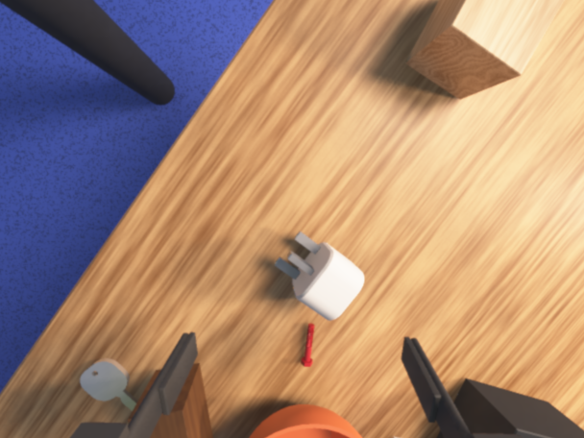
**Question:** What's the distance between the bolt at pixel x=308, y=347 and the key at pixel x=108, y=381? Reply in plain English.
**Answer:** 14.4cm or so.

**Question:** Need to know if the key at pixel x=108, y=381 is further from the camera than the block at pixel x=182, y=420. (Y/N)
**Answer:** Y

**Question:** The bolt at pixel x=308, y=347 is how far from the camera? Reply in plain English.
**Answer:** Estimated at 20.1cm.

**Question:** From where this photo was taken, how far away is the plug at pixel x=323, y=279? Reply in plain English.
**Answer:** Maybe 15.6cm.

